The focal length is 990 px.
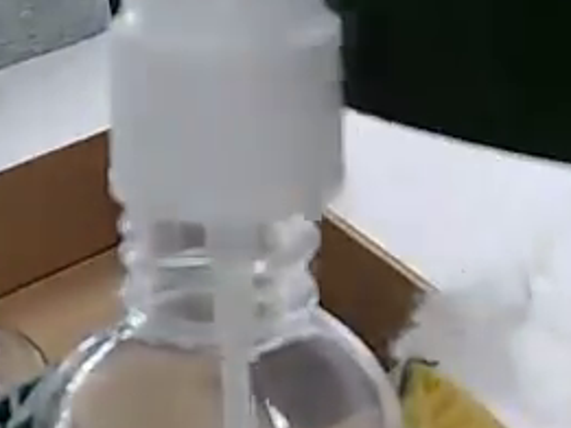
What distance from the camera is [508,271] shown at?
1.187ft

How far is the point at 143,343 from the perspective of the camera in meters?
0.104

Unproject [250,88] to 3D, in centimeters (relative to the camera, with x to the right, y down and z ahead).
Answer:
(-0.3, -1.1, 9.0)

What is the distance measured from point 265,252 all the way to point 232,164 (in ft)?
0.036

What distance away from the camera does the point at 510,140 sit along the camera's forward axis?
0.284ft

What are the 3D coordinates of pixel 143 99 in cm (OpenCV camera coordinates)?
(-1.4, -1.1, 9.3)

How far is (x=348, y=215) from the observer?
395 millimetres

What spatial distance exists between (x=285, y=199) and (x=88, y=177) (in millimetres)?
266

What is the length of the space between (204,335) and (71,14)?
444 millimetres

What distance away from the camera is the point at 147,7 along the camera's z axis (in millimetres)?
90

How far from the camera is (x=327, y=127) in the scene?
95 mm

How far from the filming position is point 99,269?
0.366 meters

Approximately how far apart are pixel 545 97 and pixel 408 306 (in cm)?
20.6

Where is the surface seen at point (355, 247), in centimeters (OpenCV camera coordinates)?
(2.0, 1.0, 29.5)

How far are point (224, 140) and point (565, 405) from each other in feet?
0.805

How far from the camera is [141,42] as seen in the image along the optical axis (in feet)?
0.301

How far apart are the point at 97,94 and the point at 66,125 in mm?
31

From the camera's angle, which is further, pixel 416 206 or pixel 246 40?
pixel 416 206

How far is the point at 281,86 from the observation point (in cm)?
9.0
